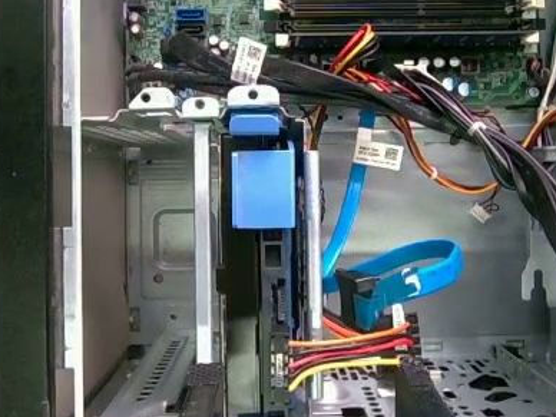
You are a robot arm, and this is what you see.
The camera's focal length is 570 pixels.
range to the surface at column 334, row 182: 347mm.
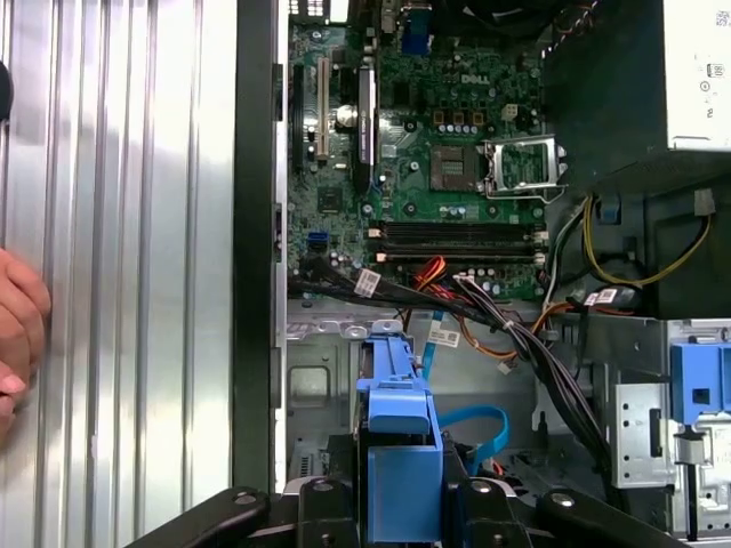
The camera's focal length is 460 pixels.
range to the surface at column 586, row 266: 399mm.
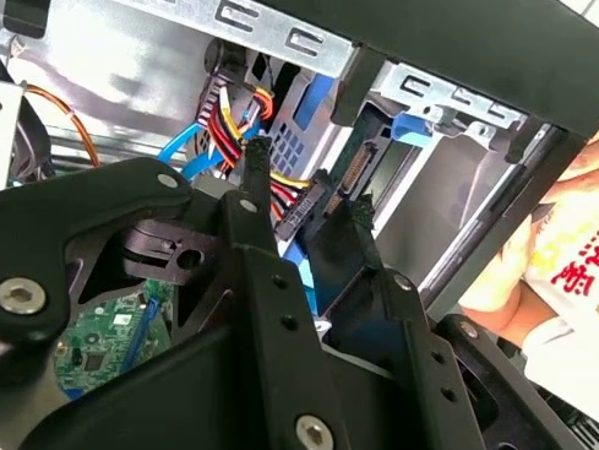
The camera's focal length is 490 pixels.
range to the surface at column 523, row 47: 173mm.
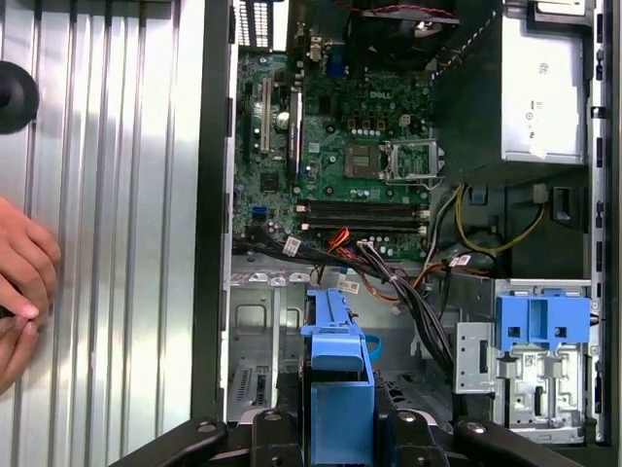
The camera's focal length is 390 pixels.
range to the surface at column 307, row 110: 464mm.
